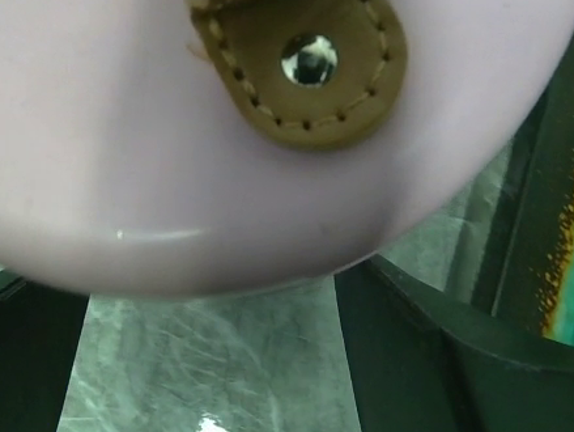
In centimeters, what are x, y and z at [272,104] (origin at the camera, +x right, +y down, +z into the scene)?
(-0.2, -1.6, 7.4)

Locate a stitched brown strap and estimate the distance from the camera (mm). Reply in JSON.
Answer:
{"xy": [319, 51], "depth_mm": 74}

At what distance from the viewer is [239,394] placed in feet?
0.684

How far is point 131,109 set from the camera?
0.071 m

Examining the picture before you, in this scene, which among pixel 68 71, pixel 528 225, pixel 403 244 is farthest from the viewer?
pixel 403 244

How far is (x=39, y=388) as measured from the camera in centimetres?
10.9

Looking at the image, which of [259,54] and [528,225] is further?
[528,225]

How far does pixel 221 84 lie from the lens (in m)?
0.074

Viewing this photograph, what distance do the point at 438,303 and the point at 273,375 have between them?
0.124 metres

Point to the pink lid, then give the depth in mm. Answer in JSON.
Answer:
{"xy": [79, 64], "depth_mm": 70}

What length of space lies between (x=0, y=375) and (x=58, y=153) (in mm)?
47

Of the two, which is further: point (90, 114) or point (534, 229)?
point (534, 229)

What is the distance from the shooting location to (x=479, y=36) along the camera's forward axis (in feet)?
0.272

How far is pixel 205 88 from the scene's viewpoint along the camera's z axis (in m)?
0.073

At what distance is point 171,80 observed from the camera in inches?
2.84

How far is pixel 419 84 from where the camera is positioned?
0.265ft

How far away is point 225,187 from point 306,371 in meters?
0.151

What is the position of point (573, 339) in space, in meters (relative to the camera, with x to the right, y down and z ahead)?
(0.102, 0.044, 0.197)

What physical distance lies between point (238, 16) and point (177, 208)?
0.095 ft
